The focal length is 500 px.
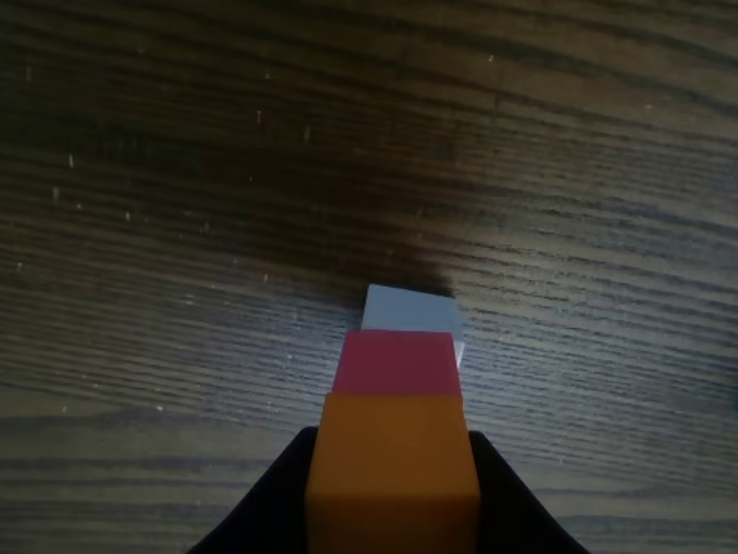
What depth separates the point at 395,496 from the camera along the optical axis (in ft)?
0.235

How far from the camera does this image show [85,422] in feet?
0.556

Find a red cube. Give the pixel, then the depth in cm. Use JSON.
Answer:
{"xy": [397, 362], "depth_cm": 10.5}

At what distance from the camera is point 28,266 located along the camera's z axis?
0.150m

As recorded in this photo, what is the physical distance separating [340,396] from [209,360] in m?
0.080

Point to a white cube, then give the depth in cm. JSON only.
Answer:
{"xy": [408, 308], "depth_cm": 13.8}

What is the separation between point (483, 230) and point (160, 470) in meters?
0.137

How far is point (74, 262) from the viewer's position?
14.8 centimetres

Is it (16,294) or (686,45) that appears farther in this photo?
(16,294)

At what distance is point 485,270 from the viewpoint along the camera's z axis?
140 mm

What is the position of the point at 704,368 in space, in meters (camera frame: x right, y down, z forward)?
(0.102, 0.028, 0.147)

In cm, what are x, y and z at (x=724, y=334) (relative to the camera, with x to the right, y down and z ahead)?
(10.5, 1.7, 14.2)

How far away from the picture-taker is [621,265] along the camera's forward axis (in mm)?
137

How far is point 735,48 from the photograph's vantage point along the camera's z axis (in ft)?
0.380

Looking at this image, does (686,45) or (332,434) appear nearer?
(332,434)

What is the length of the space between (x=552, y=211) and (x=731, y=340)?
6.9cm

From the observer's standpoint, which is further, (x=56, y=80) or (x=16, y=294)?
(x=16, y=294)

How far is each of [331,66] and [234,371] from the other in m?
0.095

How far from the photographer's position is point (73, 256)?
0.484ft

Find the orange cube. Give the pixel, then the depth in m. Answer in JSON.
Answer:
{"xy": [389, 480], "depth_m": 0.074}
